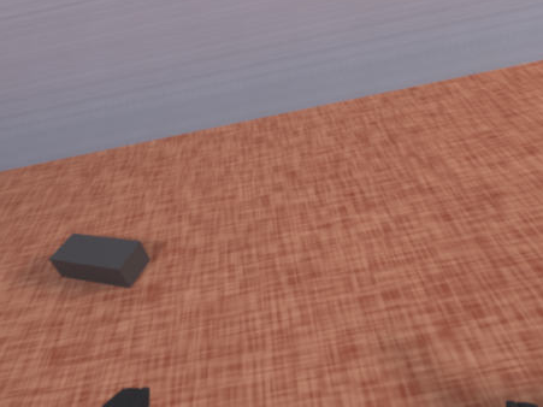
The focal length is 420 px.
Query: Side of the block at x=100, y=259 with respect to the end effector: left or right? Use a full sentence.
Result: Compared with the jaws, the block at x=100, y=259 is off to the left.
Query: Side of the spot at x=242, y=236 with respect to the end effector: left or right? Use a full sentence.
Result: Compared with the jaws, the spot at x=242, y=236 is off to the left.
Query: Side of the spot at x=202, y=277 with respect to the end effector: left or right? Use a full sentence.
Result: Compared with the jaws, the spot at x=202, y=277 is off to the left.
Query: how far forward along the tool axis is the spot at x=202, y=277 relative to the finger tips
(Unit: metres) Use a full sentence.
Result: The approach depth from the fingertips to the spot at x=202, y=277 is about 0.204 m.
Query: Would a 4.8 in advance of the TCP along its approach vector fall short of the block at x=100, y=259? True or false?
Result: True.
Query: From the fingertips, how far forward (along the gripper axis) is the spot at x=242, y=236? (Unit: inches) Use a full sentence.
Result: Measured along the approach axis, the fingertips are short of the spot at x=242, y=236 by 9.3 in.
